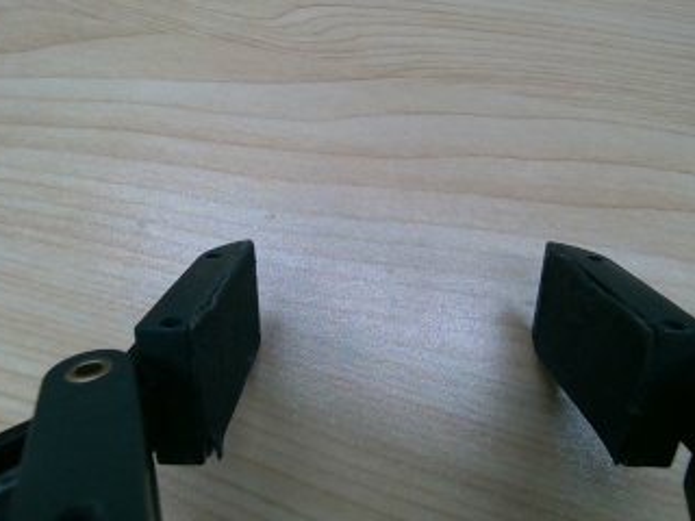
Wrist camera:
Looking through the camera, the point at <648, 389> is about 63 millimetres away.
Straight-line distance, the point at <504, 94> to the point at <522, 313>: 72 millimetres.
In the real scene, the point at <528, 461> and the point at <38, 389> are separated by 104 millimetres, point to point.
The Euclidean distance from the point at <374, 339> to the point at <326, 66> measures 91 millimetres.
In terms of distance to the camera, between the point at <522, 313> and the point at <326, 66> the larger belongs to the point at <326, 66>.
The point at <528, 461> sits 93 millimetres from the camera.
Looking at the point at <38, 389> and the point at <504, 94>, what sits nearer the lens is the point at <38, 389>.
